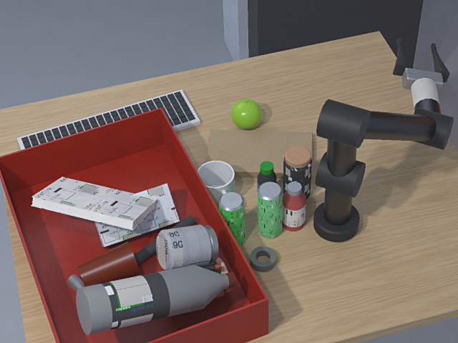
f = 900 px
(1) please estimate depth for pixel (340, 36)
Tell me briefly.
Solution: Around 3.2m.
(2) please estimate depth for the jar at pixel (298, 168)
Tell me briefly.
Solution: Around 2.0m.
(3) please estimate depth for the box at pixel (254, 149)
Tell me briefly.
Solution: Around 2.1m.
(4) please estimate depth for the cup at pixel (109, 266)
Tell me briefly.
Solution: Around 1.8m.
